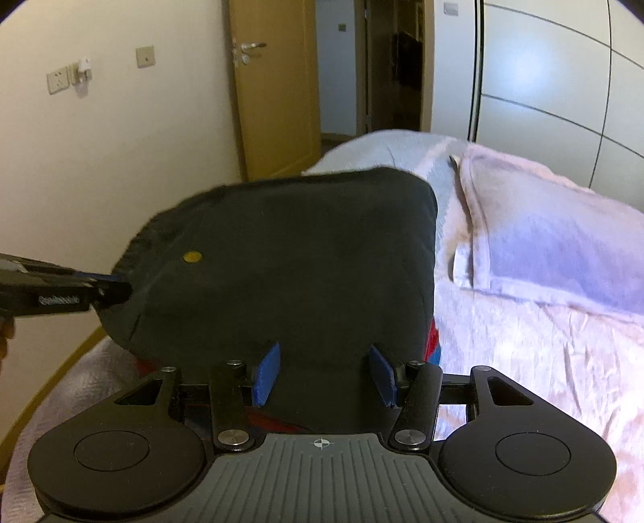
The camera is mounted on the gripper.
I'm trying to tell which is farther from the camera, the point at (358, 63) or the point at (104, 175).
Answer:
The point at (358, 63).
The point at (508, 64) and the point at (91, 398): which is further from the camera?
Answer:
The point at (508, 64).
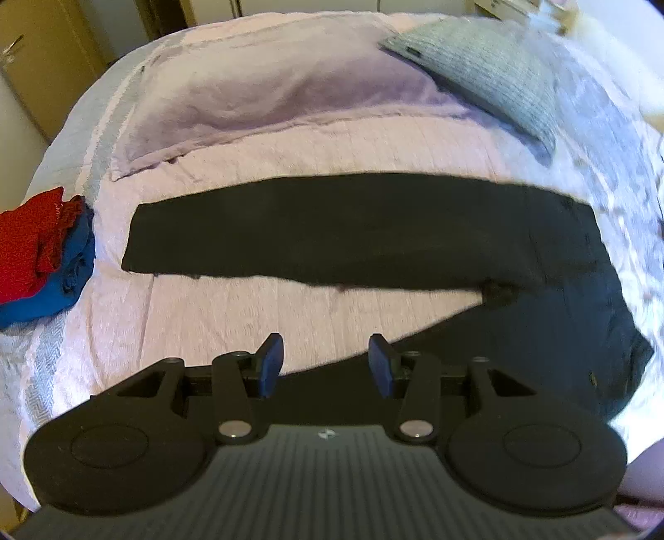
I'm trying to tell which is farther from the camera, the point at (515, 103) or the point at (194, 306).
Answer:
The point at (515, 103).
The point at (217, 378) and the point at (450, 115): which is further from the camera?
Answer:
The point at (450, 115).
